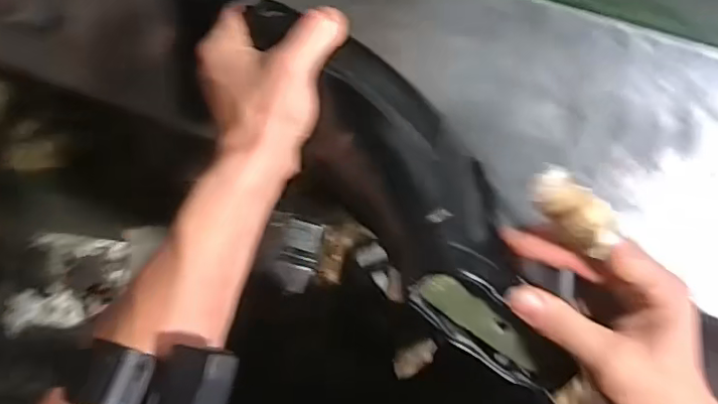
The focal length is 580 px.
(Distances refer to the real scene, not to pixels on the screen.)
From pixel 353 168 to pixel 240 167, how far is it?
0.072 m

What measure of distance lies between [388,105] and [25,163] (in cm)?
105.6

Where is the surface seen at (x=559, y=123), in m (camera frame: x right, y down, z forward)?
(0.188, -0.074, 0.543)

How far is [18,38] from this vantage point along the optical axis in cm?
65.1

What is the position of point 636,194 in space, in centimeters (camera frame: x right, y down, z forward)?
(26.6, -0.7, 55.3)

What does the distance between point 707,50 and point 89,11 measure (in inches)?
23.13

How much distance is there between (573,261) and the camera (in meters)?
0.351

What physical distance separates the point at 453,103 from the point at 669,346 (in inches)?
11.49

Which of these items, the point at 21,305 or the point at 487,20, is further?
the point at 21,305

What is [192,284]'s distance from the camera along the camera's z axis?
1.107 ft

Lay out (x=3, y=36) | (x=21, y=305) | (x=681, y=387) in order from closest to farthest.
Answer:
(x=681, y=387) → (x=3, y=36) → (x=21, y=305)

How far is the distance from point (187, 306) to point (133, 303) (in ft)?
0.095

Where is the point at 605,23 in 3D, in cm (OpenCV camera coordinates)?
(23.1, -16.7, 54.2)

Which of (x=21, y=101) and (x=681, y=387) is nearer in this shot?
(x=681, y=387)

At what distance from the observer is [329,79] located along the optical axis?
0.371m

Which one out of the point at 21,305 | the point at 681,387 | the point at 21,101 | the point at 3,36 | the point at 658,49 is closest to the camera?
the point at 681,387

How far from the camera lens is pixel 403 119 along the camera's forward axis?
36.9 cm

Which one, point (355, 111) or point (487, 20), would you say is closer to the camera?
point (355, 111)

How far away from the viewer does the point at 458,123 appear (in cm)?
54.6

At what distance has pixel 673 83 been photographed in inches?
21.17

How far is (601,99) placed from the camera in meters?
0.548

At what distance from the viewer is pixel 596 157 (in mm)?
552
